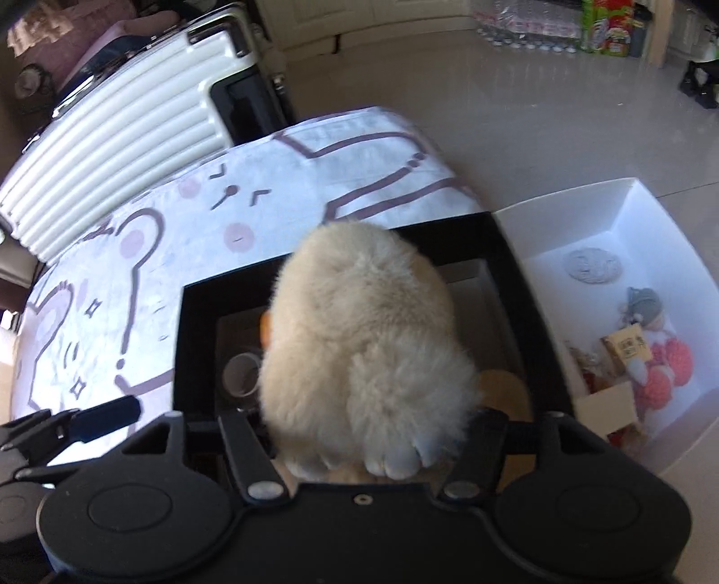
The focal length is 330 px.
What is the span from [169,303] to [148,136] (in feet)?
0.750

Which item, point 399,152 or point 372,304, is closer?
point 372,304

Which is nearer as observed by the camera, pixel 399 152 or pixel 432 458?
pixel 432 458

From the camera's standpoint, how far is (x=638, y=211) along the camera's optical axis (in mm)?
337

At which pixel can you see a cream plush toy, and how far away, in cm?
(360, 332), 9.2 cm

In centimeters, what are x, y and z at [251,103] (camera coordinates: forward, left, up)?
(33.5, 14.0, 25.4)

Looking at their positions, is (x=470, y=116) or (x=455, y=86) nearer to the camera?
(x=470, y=116)

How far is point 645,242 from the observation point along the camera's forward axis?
0.342 m

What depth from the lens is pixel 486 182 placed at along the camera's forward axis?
0.504 m

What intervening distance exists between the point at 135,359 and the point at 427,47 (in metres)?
1.146

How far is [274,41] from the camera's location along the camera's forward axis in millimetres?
826

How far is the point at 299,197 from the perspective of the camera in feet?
0.999

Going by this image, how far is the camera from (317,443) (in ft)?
0.273

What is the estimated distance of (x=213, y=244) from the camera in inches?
11.77

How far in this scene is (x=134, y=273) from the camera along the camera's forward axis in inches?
12.20

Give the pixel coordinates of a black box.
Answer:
[193,350]

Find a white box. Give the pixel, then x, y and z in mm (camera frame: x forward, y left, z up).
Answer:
[629, 233], at (369, -386, 114)

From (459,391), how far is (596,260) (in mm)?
410

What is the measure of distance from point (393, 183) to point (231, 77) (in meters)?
0.234

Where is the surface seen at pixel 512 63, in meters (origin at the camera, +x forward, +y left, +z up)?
(0.730, -0.440, 0.747)
